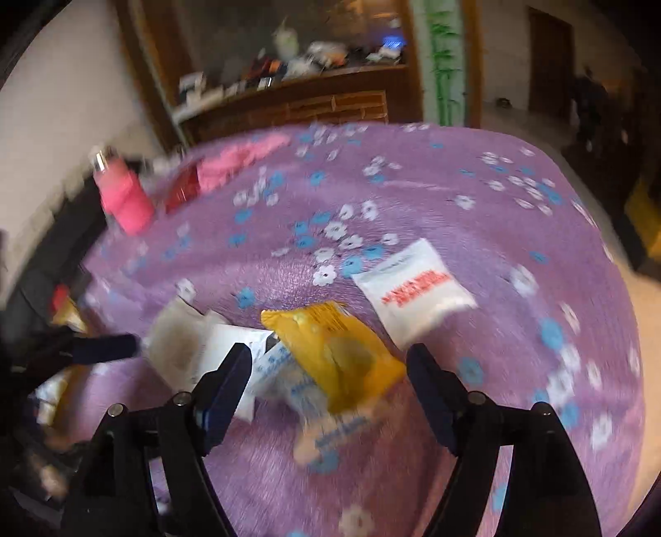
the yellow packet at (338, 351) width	44 millimeters.
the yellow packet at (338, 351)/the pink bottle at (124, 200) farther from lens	The pink bottle.
